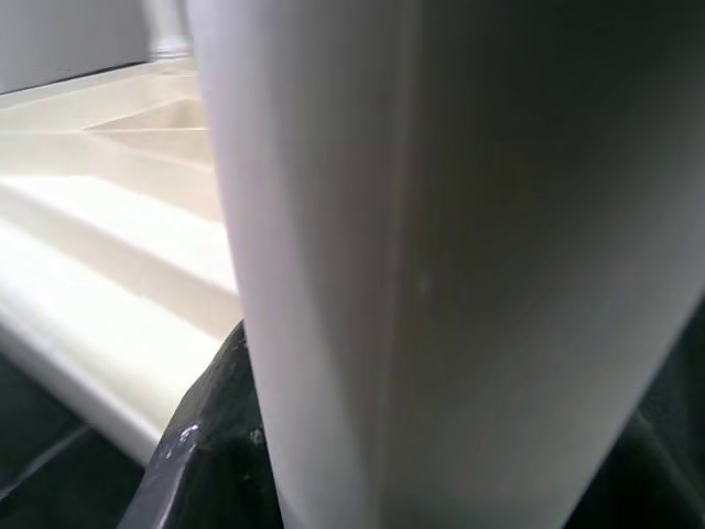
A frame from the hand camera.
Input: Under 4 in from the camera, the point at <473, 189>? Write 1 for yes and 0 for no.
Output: 1
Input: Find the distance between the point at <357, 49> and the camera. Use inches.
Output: about 1.8 in
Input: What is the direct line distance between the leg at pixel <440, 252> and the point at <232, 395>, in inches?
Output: about 1.4 in
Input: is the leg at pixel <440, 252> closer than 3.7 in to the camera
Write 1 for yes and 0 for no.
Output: 1
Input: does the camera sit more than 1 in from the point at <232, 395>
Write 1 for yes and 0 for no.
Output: 1
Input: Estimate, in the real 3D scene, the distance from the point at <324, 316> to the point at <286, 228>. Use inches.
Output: about 0.5 in
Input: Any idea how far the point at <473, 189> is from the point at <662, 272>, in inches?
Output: about 1.3 in
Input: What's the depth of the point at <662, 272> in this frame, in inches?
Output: about 2.3 in
